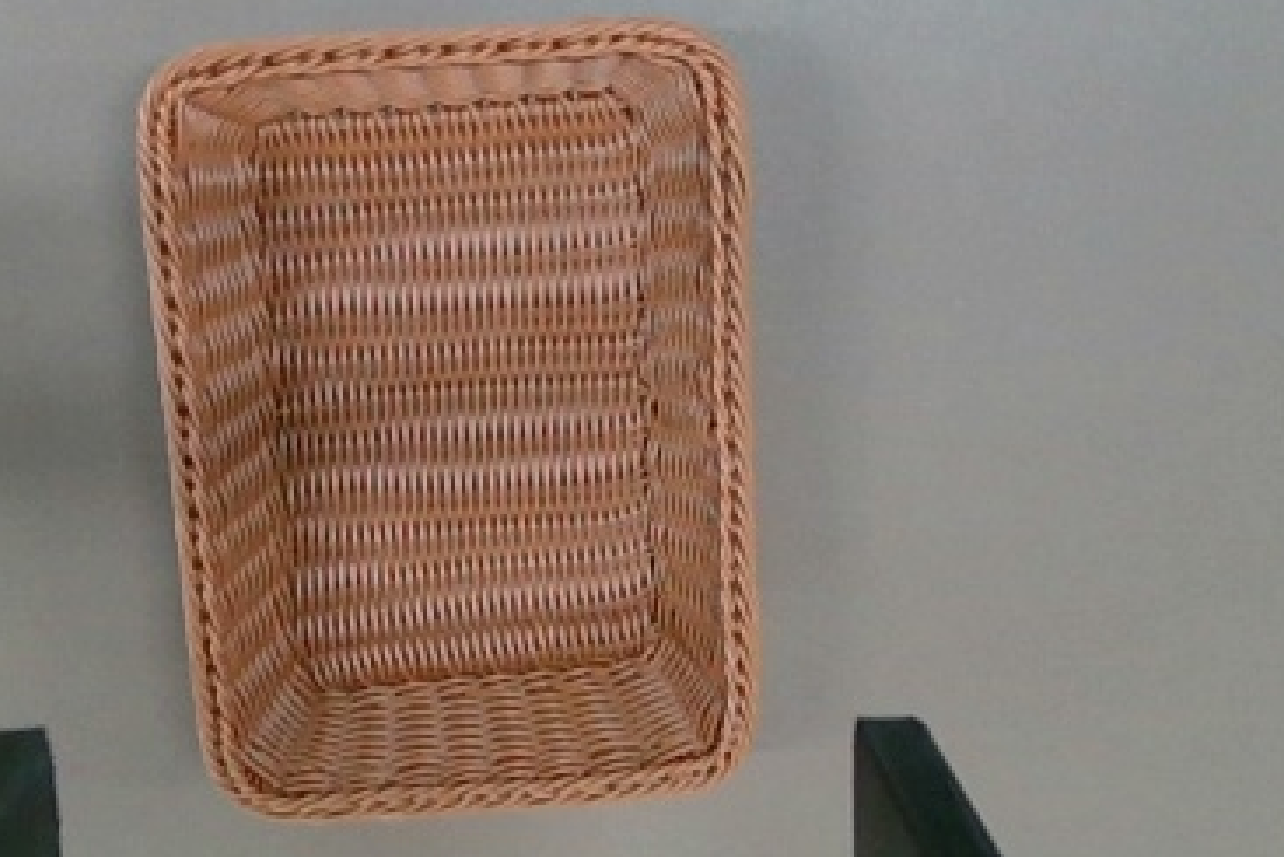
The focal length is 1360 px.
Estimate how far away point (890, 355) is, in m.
0.63
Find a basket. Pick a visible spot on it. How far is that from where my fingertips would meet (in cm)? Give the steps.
Where the fingertips would meet: at (457, 746), depth ≈ 16.4 cm
Basket: at (449, 257), depth ≈ 61.1 cm
Forward = object depth - fingertip depth = 61.1 - 16.4 = 44.7 cm
Right of the fingertips ≈ -3.3 cm
Down from the fingertips ≈ -5.8 cm
Distance = sqrt(forward^2 + right^2 + down^2) = sqrt(44.7^2 + (-3.3)^2 + (-5.8)^2) = 45.2 cm
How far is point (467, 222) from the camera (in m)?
0.61
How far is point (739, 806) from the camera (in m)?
0.67
